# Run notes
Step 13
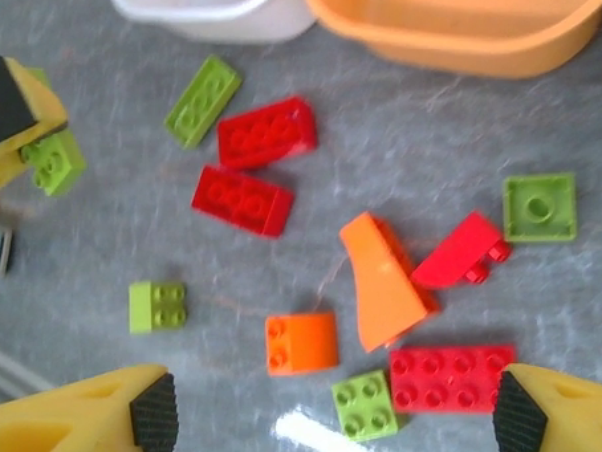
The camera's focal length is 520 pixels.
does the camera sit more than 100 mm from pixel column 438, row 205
Yes
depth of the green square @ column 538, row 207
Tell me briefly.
249 mm.
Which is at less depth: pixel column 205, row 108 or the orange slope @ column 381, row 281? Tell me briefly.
I'd say the orange slope @ column 381, row 281.
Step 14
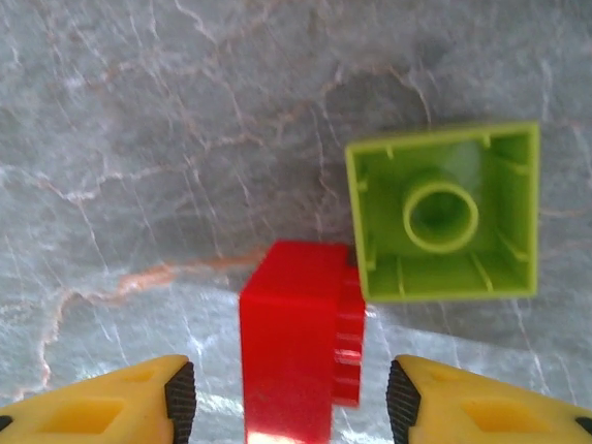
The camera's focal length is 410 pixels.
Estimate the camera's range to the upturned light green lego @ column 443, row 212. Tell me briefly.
The depth is 85 mm.
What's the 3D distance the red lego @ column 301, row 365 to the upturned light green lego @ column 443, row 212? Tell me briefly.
Just about 43 mm.
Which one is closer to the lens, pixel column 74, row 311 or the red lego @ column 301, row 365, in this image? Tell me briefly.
It's the red lego @ column 301, row 365.
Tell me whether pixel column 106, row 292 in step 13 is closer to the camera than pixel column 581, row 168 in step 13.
No
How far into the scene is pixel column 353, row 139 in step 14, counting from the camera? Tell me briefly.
It's about 95 mm away.
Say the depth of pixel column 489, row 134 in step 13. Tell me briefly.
Close to 284 mm.
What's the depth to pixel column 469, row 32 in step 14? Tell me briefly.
Roughly 84 mm from the viewpoint.
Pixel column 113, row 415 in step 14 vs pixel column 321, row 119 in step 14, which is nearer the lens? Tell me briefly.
Pixel column 113, row 415 in step 14 is closest.
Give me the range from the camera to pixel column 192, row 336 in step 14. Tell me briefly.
122 mm or so.
